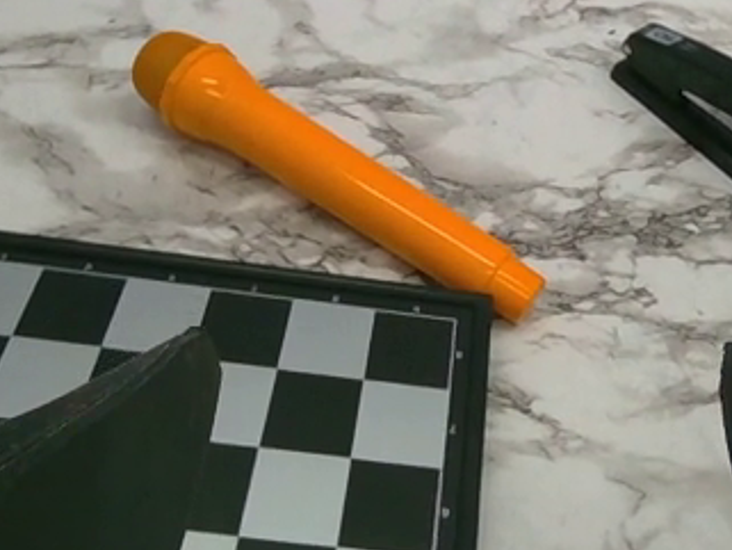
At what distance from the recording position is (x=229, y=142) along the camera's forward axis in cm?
45.5

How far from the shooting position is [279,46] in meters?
0.532

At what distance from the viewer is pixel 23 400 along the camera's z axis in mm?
368

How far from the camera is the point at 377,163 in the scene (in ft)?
1.444

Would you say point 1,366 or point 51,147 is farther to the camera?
point 51,147

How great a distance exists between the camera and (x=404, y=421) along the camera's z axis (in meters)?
0.366

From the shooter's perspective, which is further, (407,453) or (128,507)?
(407,453)

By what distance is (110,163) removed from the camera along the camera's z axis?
0.472 m

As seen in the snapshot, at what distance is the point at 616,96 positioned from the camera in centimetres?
51.8

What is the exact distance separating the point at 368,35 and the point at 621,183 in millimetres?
180

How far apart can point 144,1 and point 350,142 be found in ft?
0.543

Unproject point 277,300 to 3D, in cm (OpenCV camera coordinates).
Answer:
(-3.7, 1.1, 40.0)

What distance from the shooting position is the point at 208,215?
1.488ft

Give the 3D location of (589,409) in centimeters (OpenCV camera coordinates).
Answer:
(10.0, 6.1, 39.4)

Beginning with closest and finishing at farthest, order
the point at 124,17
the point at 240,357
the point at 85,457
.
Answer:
the point at 85,457 < the point at 240,357 < the point at 124,17

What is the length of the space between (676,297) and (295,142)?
20.3cm

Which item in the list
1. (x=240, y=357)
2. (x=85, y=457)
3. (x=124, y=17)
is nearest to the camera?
(x=85, y=457)

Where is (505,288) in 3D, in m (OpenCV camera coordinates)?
(0.064, 0.006, 0.404)

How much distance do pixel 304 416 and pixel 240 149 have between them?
5.93 inches

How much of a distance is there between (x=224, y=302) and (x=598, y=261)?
18.5 cm

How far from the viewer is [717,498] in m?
0.369

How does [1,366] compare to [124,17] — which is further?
[124,17]

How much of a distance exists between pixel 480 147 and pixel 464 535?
0.228m
